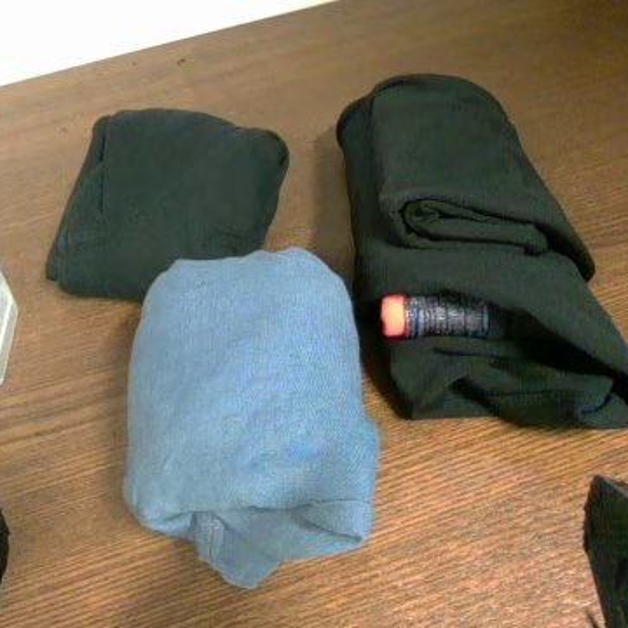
Question: if the hand moves 10cm straight ahead, does it still fall short of the black cloth at column 182, row 173
Reply YES or NO.
Answer: YES

Question: How do I reposition the tool tip sideways and up or down so it's aimed at the black cloth at column 182, row 173? Use centimetres. Digits only. Count right and up as positive.
Answer: [-5.0, +1.3]

Question: How far ahead of the fingertips is the light blue cloth at column 252, row 459, measured along the gripper's pointing direction? Use centimetres. Digits only.
Answer: 7.5

